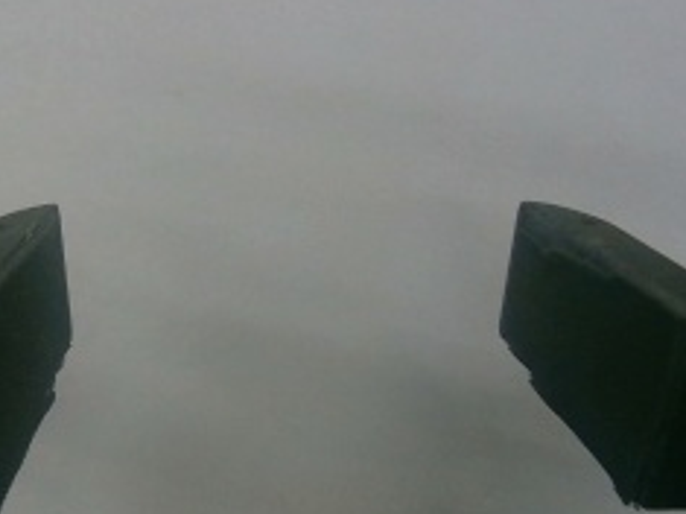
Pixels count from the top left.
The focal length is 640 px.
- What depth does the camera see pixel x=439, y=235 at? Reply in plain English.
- The z-distance from the camera to pixel x=439, y=235 is 15.1 centimeters.
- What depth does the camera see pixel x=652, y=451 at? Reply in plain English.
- The z-distance from the camera to pixel x=652, y=451 is 8.4 centimeters.
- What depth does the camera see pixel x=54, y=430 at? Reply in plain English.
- The z-distance from the camera to pixel x=54, y=430 is 12.0 centimeters.
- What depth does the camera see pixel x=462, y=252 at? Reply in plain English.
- The z-distance from the camera to pixel x=462, y=252 is 14.9 centimeters.
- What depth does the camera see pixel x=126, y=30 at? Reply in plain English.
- The z-distance from the camera to pixel x=126, y=30 is 17.1 centimeters.
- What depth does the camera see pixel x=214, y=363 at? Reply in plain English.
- The z-distance from the camera to pixel x=214, y=363 is 13.1 centimeters.
